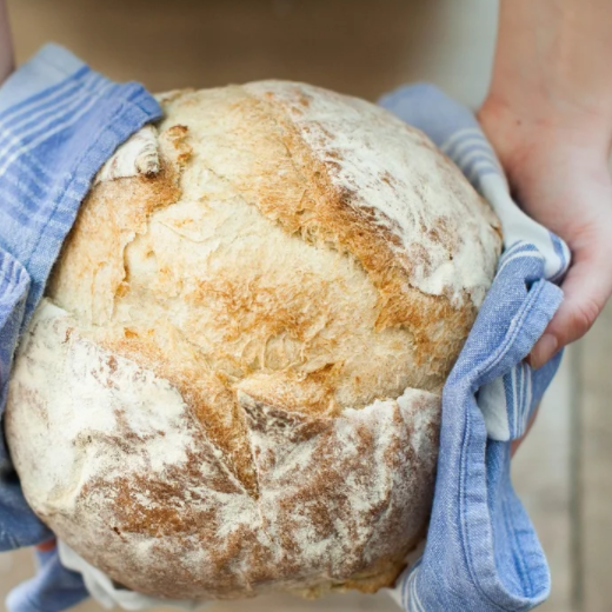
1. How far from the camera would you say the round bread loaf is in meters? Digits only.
0.529
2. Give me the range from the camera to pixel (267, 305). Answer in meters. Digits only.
0.527
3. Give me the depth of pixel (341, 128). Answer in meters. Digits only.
0.564
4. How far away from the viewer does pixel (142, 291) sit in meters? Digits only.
0.541
